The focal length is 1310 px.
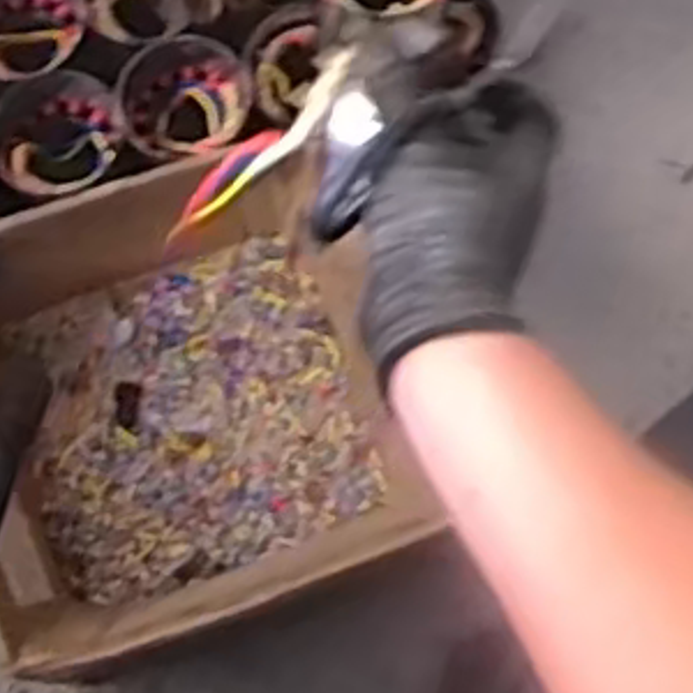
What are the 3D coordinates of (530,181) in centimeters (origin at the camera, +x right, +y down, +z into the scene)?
(7.8, -7.1, 55.9)

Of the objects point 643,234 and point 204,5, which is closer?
point 204,5

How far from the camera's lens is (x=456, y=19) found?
0.863 m

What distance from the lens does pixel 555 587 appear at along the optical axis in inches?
18.09

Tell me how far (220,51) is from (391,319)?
1.498 feet

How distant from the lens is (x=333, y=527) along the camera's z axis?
926mm

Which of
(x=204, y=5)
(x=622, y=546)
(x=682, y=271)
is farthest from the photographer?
(x=682, y=271)

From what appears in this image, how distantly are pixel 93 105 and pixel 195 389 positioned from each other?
0.217 meters

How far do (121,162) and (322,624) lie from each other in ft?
1.138

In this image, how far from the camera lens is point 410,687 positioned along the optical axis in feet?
3.056

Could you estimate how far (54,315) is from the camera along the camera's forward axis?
0.952 m

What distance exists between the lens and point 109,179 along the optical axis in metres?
0.879

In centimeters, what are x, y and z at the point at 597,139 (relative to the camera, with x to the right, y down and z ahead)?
(19.3, -16.0, 101.2)

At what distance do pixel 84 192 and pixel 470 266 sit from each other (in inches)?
16.02

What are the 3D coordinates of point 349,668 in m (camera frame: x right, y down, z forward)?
(0.002, 0.223, 0.918)

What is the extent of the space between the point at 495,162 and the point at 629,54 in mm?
526

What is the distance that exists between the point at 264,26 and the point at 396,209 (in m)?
0.424

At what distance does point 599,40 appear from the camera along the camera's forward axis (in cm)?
102.5

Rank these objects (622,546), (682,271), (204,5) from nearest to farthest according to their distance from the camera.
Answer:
1. (622,546)
2. (204,5)
3. (682,271)

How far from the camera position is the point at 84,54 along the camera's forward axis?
903 millimetres

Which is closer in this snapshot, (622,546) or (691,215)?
(622,546)

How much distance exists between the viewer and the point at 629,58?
1022 millimetres

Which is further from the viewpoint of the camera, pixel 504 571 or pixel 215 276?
pixel 215 276
